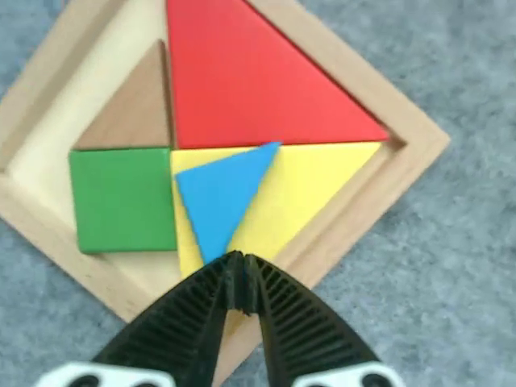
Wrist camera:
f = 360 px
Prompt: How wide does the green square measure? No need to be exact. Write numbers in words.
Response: three centimetres

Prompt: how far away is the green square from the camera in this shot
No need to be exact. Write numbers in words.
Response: twelve centimetres

